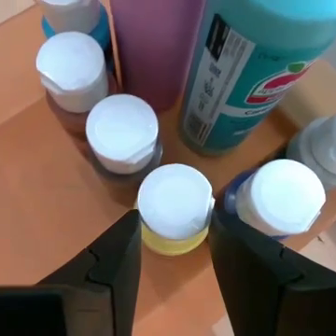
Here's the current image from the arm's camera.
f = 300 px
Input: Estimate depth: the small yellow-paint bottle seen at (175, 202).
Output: 10.1 centimeters
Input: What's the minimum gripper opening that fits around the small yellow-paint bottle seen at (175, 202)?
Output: 2.5 centimeters
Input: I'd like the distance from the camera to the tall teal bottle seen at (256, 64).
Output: 10.6 centimeters
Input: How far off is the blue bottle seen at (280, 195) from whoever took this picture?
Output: 10.5 centimeters
